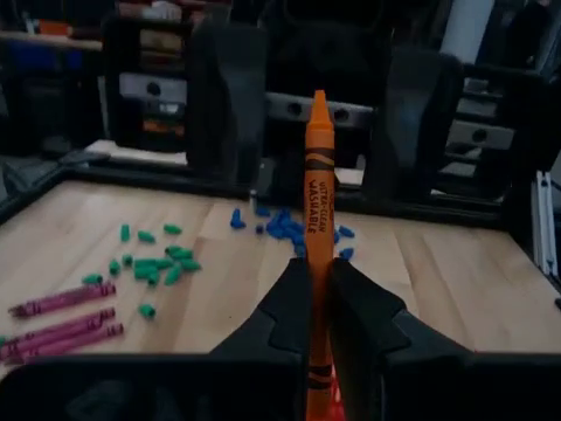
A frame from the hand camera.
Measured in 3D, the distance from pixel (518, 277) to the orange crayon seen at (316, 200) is 502 mm.
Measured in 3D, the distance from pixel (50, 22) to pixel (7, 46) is 464 mm.
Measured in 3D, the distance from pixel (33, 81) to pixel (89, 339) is 2758 mm.
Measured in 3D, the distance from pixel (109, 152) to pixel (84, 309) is 393 mm.
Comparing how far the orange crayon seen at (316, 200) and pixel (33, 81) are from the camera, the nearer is the orange crayon seen at (316, 200).
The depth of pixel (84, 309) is 380 mm.
